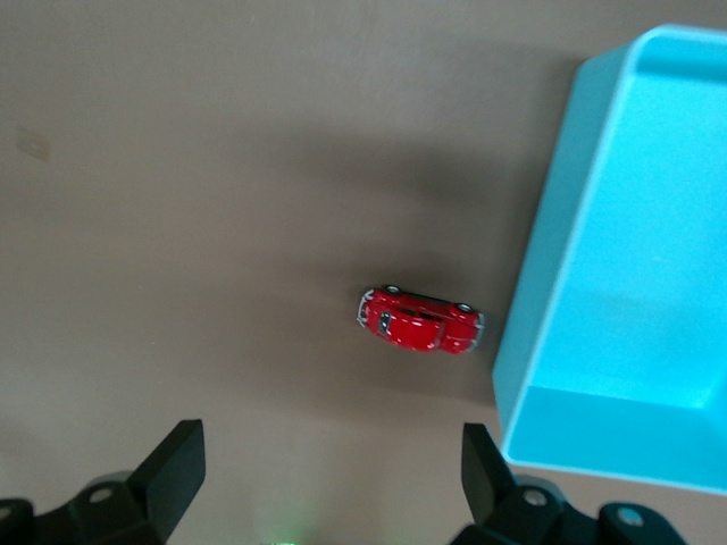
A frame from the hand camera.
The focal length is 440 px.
The red beetle toy at column 415, row 323 — real length? No need to be exact.
11 centimetres

Which is the closer of the two, the red beetle toy at column 415, row 323 or the blue box at column 611, row 362?
the red beetle toy

